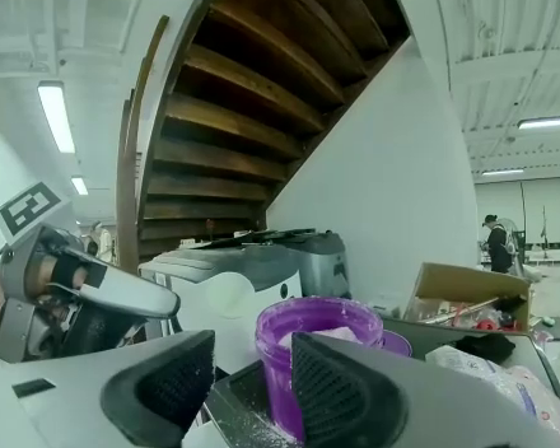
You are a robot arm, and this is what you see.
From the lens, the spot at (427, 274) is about 0.80 m away.
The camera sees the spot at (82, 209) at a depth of 2.92 m.
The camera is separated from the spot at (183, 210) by 1.52 m.
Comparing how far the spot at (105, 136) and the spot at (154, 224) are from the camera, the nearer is the spot at (154, 224).
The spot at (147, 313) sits 0.12 m from the camera.
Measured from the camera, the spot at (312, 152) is 1.68 m away.
